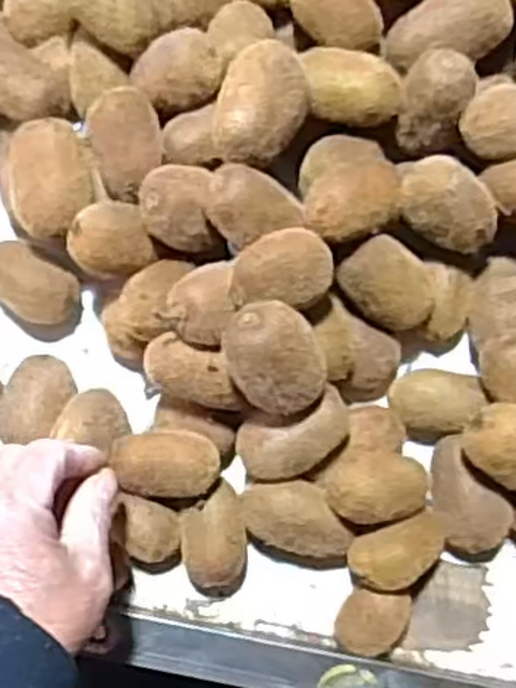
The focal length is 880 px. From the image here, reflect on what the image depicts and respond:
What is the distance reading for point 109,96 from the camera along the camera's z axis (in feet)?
1.63

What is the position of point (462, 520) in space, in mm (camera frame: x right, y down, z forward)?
(117, 101, 502)

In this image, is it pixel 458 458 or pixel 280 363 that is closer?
pixel 280 363

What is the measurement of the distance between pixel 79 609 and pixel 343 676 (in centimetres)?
17.4

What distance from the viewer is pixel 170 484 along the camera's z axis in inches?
18.76

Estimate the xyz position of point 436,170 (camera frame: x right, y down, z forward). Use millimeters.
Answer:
(95, -91, 496)

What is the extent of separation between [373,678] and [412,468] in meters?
0.12

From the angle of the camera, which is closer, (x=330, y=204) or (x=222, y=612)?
(x=330, y=204)

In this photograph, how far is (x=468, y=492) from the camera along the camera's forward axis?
49.9 centimetres

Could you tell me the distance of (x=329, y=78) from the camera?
506 millimetres

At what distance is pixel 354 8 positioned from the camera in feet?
1.71

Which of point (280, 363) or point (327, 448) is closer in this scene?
point (280, 363)

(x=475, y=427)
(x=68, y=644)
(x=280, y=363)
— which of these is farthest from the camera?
(x=475, y=427)

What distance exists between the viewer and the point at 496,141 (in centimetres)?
49.6

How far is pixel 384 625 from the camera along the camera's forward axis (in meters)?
0.49

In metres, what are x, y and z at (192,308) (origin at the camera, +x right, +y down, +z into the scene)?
(-0.034, -0.017, 0.465)

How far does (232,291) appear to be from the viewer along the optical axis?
0.46m

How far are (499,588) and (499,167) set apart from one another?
24.4cm

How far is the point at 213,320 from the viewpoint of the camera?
464mm

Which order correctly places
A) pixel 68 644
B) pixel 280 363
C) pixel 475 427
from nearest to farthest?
pixel 68 644 < pixel 280 363 < pixel 475 427

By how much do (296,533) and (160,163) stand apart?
21.9cm

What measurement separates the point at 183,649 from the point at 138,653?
2.6 cm

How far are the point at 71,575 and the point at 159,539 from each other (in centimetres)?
10.1
